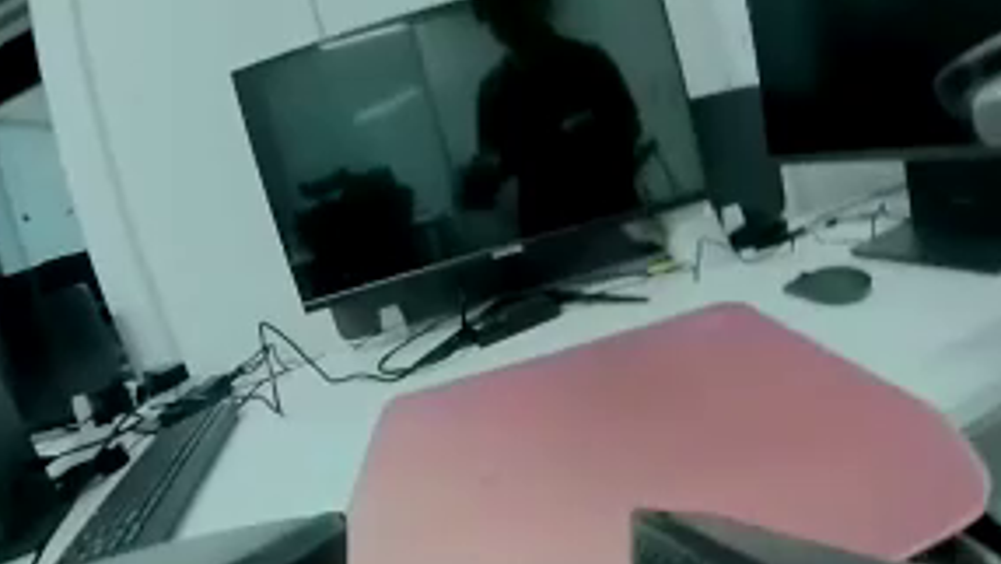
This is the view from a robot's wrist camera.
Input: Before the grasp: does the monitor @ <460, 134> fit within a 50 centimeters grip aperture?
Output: yes
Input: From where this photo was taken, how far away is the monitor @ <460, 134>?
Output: 71 centimeters
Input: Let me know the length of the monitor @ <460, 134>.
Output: 61 centimeters
